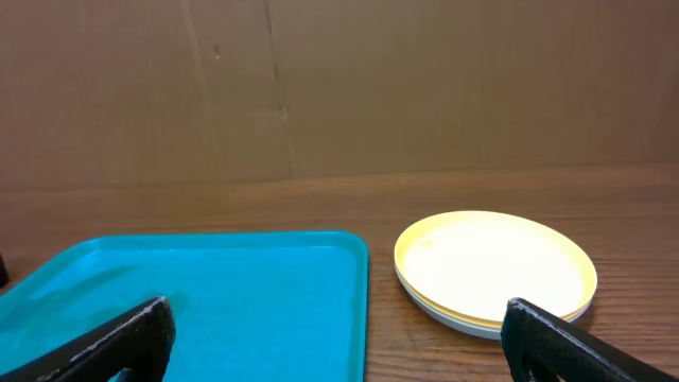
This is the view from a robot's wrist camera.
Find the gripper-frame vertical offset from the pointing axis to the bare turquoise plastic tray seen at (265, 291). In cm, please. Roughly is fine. down by 19
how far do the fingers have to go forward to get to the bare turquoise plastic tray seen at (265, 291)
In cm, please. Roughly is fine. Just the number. 22
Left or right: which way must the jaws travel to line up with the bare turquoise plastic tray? left
